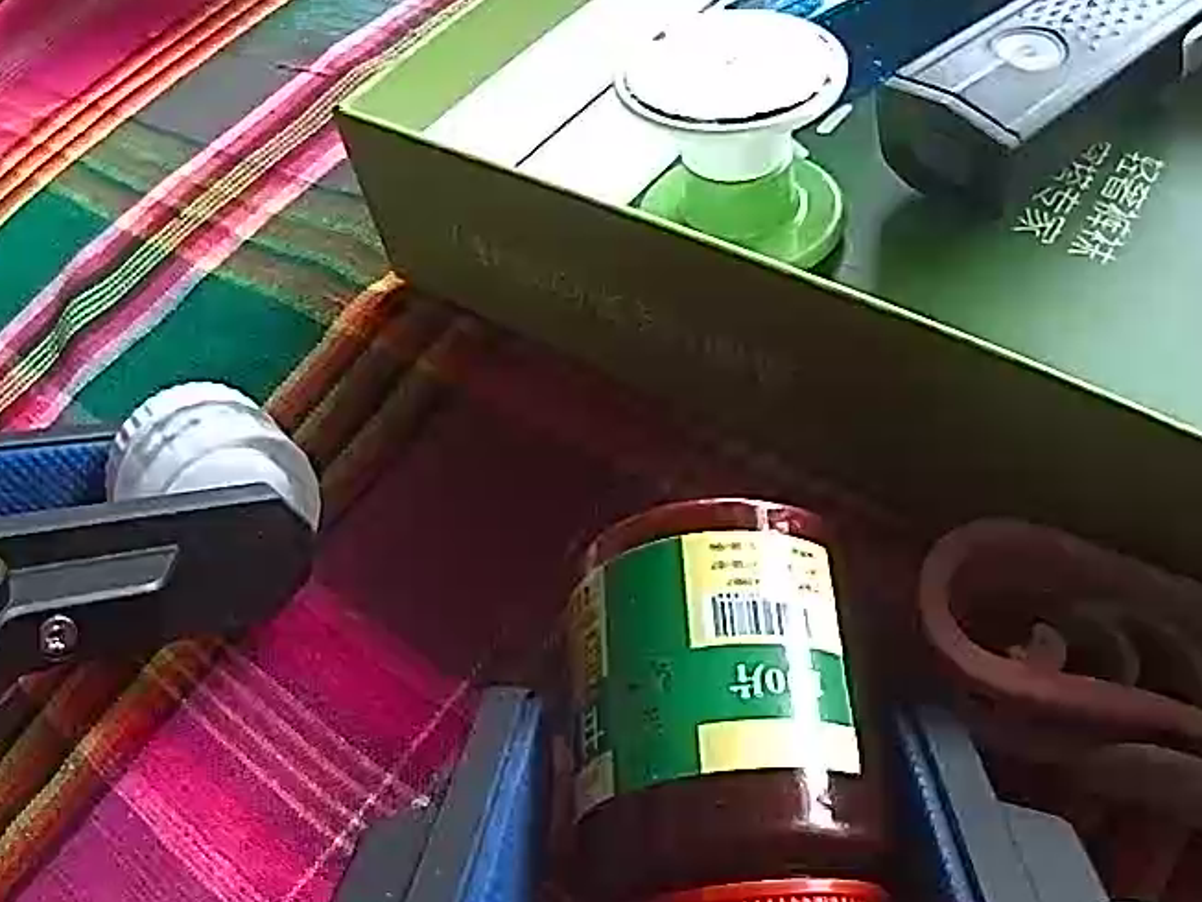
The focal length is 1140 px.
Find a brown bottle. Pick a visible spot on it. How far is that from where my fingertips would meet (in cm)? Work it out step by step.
Where the fingertips would meet: at (712, 750), depth ≈ 12.9 cm
Brown bottle: at (727, 810), depth ≈ 9.5 cm
Ahead = object depth - fingertip depth = 9.5 - 12.9 = -3.4 cm
Right of the fingertips ≈ 0.1 cm
Down from the fingertips ≈ -0.4 cm
Straight-line distance = √(ahead² + right² + down²) = √((-3.4)² + 0.1² + (-0.4)²) = 3.4 cm
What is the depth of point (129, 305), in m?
0.198
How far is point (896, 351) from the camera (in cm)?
12.4
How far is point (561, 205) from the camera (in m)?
0.142
